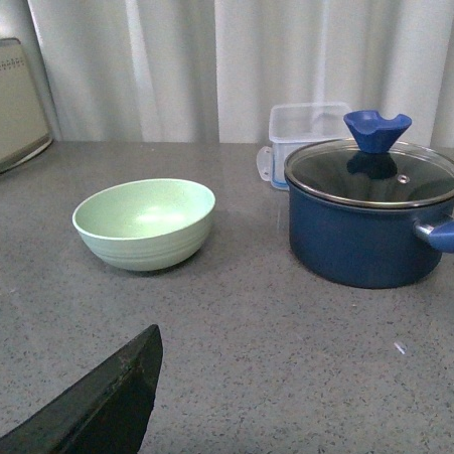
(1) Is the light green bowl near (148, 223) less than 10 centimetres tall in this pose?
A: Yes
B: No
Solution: A
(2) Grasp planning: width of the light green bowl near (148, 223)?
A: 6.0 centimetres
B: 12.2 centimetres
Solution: B
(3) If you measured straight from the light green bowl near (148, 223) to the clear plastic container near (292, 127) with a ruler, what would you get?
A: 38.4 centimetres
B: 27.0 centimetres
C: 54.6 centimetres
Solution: A
